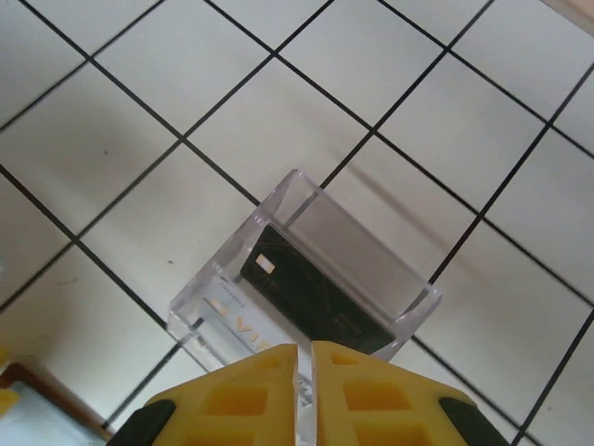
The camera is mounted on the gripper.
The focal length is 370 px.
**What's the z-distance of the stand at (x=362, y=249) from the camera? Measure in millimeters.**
Depth: 252 millimeters.

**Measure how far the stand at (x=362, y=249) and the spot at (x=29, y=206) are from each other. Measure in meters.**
Around 0.229 meters, point to point.

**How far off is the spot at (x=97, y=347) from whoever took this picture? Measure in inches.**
The spot at (x=97, y=347) sits about 9.0 inches away.

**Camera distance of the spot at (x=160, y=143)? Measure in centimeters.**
Depth: 26.4 centimeters.

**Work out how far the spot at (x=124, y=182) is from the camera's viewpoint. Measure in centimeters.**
Estimated at 25.5 centimeters.

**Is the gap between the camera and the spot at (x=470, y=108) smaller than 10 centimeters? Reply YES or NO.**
NO.

